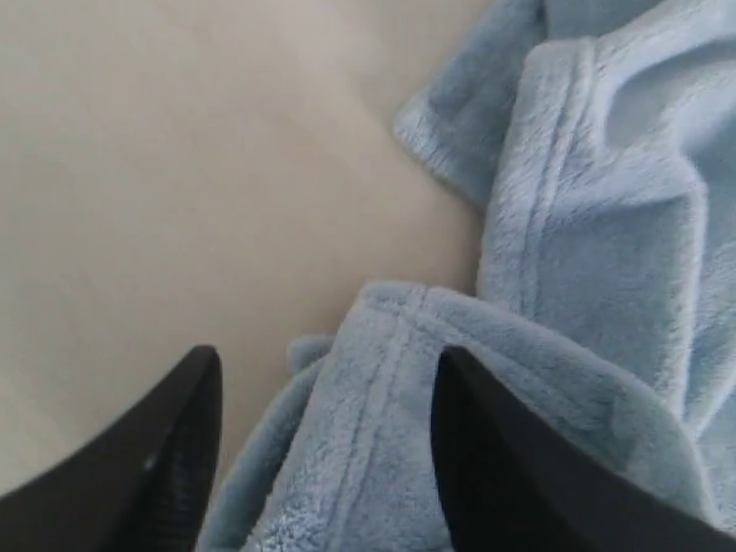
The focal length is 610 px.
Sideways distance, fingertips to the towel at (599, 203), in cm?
10.4 cm right
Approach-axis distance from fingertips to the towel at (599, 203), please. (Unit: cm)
About 12.5 cm
